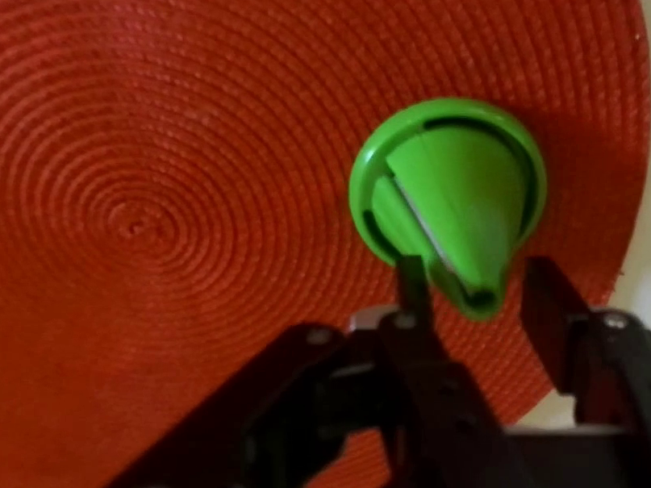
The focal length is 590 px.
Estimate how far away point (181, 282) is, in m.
0.243
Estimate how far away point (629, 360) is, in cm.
10.6
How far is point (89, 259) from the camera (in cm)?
23.5
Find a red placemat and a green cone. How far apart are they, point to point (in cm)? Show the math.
Red placemat: pixel (127, 92), depth ~ 20.2 cm
Green cone: pixel (446, 190), depth ~ 18.4 cm
Offset across the image ~ 11.2 cm
Depth offset = 20.2 - 18.4 = 1.8 cm
Distance = sqrt(offset across the image**2 + depth offset**2) = sqrt(11.2**2 + 1.8**2) = 11.3 cm
